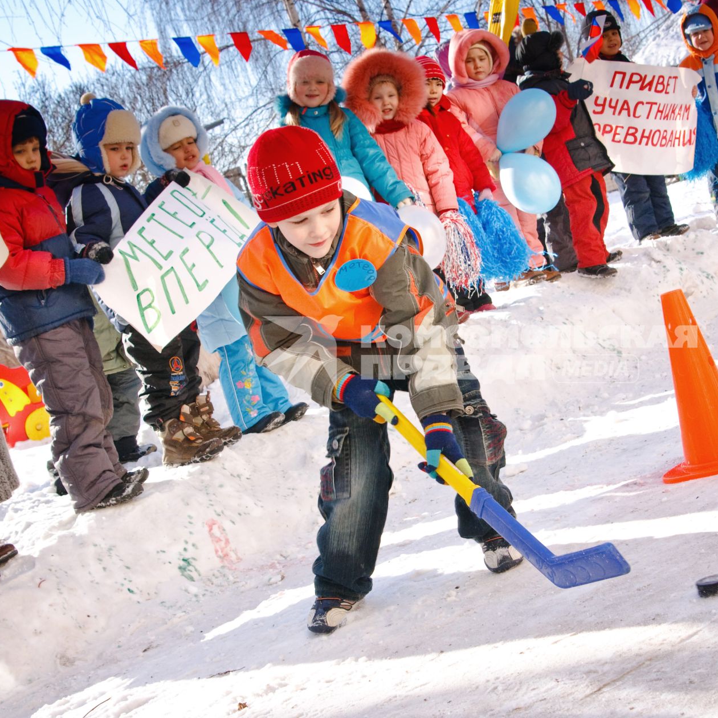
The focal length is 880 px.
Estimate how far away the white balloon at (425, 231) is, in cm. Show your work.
Opposite edges: (403, 206), (439, 265)
Real size ≈ 39.0 cm
Apparent size = sqrt((439 - 403)^2 + (265 - 206)^2) = 69 px
Distance from the camera = focal length * real size / apparent size = 880 * 39.0 / 69 = 497.4 cm
